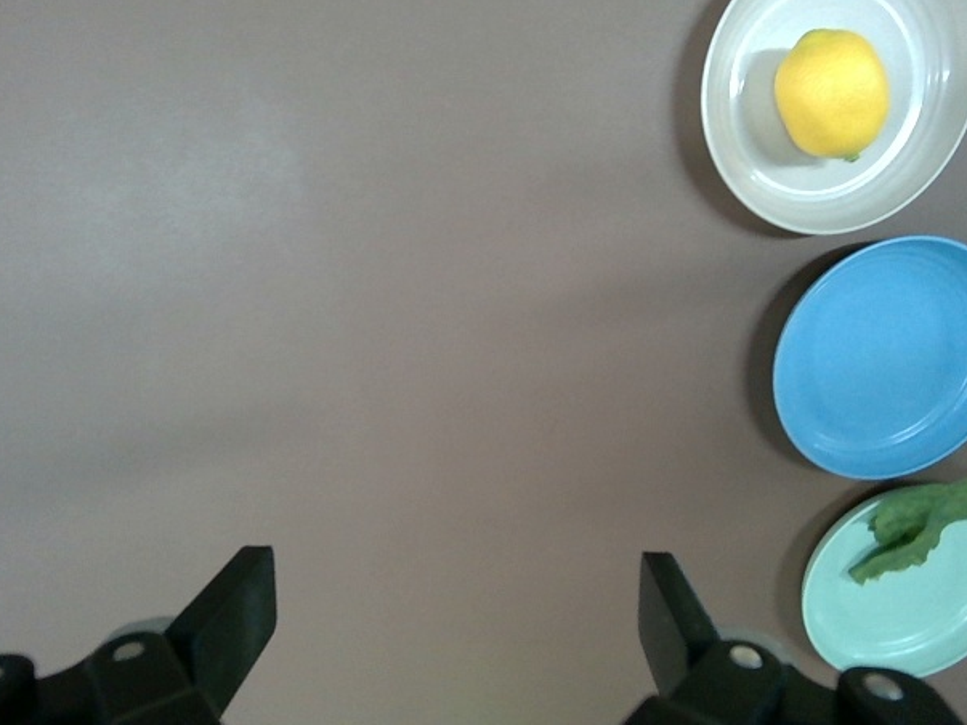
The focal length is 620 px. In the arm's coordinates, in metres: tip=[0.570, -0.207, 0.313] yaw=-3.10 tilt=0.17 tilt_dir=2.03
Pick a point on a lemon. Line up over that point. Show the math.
Lemon: at (831, 93)
Where the gripper would land: (454, 330)
Gap right in the image ≈ 0.241 m
Gap up in the image ≈ 0.157 m
Image right, in the arm's axes = (cos(yaw), sin(yaw)) = (cos(-3.10), sin(-3.10)) = (-0.999, -0.042)
Image up, in the arm's axes = (-sin(yaw), cos(yaw)) = (0.042, -0.999)
Move = gap right * image right + gap up * image up = 0.241 * (-0.999, -0.042) + 0.157 * (0.042, -0.999) = (-0.234, -0.167) m
New position = tip + move = (0.570, -0.207) + (-0.234, -0.167) = (0.336, -0.374) m
Length of the move = sqrt((-0.234)^2 + (-0.167)^2) = 0.287 m
Already lined up (within 0.02 m)? 0.287 >= 0.02, so no
